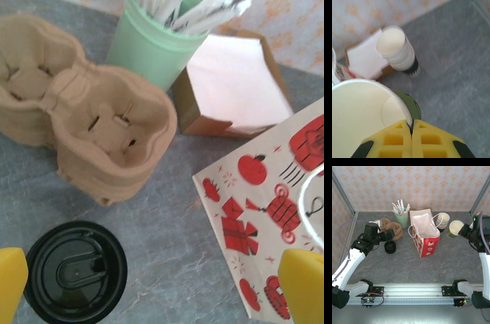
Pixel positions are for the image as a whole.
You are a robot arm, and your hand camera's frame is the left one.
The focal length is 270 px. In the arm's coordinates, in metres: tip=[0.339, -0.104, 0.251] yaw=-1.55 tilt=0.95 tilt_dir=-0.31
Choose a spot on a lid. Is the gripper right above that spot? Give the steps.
Lid: at (76, 270)
Where the gripper would land: (74, 274)
Offset right in the image: about 0.001 m
Offset up in the image: about 0.004 m
Image right, in the arm's axes = (cos(yaw), sin(yaw)) = (cos(-1.55), sin(-1.55)) = (0.021, -1.000)
Image up, in the arm's axes = (-sin(yaw), cos(yaw)) = (1.000, 0.021)
Move = offset right * image right + offset up * image up = 0.001 * (0.021, -1.000) + 0.004 * (1.000, 0.021) = (0.004, -0.001) m
Target = tip + move = (0.339, -0.104) + (0.004, -0.001) = (0.343, -0.105) m
Distance to move = sqrt(0.004^2 + (-0.001)^2) = 0.004 m
Lined up (within 0.02 m)? 0.004 < 0.02, so yes
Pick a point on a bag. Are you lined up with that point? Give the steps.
Bag: at (273, 195)
Where the gripper would land: (74, 274)
Offset right in the image: about 0.194 m
Offset up in the image: about 0.078 m
Image right, in the arm's axes = (cos(yaw), sin(yaw)) = (cos(-1.55), sin(-1.55)) = (0.021, -1.000)
Image up, in the arm's axes = (-sin(yaw), cos(yaw)) = (1.000, 0.021)
Move = offset right * image right + offset up * image up = 0.194 * (0.021, -1.000) + 0.078 * (1.000, 0.021) = (0.082, -0.192) m
Target = tip + move = (0.339, -0.104) + (0.082, -0.192) = (0.421, -0.296) m
Distance to move = sqrt(0.082^2 + (-0.192)^2) = 0.209 m
Lined up (within 0.02 m)? 0.209 >= 0.02, so no
